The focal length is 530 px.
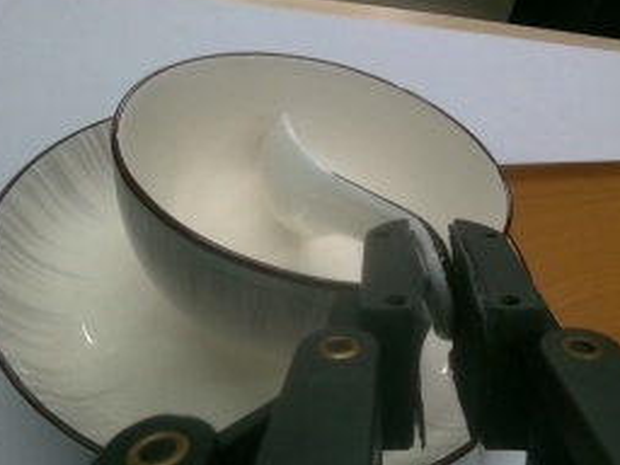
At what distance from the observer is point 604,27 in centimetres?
142.4

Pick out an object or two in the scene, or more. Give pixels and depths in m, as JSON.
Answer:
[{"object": "matching plate", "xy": [47, 294], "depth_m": 0.167}, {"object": "white ceramic spoon", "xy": [316, 182], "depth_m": 0.166}]

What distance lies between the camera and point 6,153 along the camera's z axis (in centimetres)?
23.9

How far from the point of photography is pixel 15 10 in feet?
1.093

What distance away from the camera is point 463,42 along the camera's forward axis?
47.4 centimetres

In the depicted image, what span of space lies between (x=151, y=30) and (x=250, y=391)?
272mm

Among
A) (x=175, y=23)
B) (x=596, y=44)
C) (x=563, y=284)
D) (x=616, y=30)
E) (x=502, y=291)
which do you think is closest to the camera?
(x=502, y=291)

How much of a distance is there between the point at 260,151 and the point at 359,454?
0.150 meters

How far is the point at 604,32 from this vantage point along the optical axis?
4.673 ft

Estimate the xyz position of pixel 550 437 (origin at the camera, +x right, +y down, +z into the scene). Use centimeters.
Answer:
(3.2, 2.7, 6.6)

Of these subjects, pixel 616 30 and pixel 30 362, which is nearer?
pixel 30 362

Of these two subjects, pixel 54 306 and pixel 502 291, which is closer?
pixel 502 291

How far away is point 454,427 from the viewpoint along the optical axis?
0.463 ft

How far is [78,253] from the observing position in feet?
0.610

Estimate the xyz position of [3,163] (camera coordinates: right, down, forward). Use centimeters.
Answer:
(-12.5, -2.8, 23.4)

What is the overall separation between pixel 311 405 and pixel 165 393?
0.357ft

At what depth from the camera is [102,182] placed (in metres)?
0.204

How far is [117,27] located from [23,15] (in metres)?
0.050
